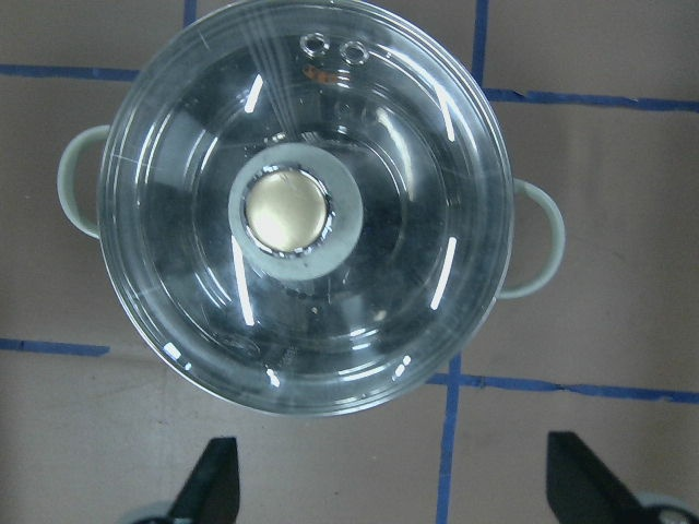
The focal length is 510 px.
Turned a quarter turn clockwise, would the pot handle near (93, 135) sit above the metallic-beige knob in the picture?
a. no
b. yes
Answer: b. yes
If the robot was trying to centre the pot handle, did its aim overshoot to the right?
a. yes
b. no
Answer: a. yes
